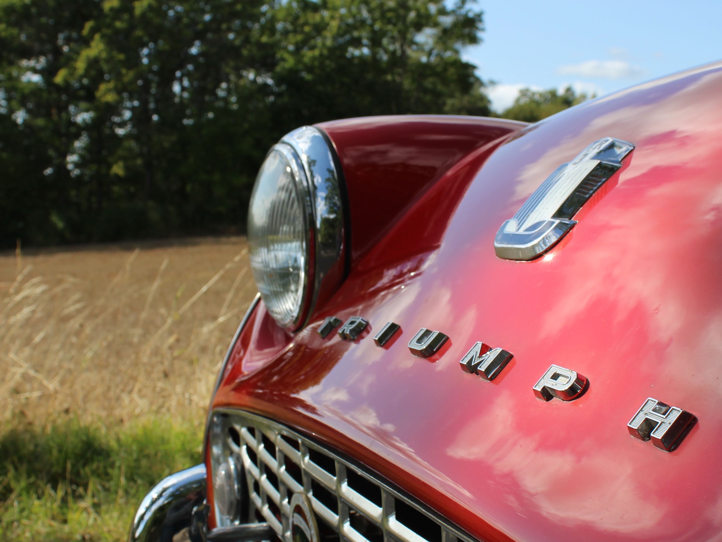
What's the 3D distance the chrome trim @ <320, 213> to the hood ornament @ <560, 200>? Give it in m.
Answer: Approx. 0.25 m
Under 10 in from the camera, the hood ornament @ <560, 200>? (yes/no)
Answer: No
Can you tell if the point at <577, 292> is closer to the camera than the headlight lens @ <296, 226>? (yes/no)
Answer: Yes
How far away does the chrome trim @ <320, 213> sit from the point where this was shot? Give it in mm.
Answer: Approx. 832 mm
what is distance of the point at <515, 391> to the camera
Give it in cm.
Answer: Approx. 57 cm
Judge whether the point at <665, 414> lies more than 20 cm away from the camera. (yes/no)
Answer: Yes
